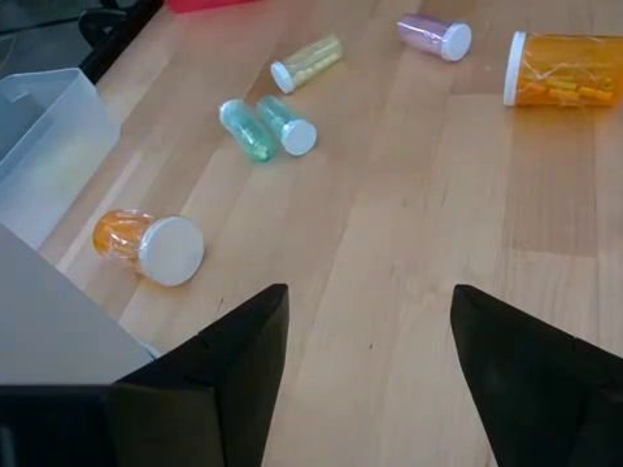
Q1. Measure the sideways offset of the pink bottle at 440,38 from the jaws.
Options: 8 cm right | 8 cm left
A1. 8 cm right

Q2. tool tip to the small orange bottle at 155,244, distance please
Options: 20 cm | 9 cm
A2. 20 cm

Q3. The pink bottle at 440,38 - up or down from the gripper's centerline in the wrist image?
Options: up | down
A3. up

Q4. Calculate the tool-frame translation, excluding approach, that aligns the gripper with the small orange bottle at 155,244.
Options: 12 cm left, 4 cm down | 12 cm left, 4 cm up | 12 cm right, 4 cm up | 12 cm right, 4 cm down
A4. 12 cm left, 4 cm down

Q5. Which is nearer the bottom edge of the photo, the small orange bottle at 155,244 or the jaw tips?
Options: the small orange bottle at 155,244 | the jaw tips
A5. the jaw tips

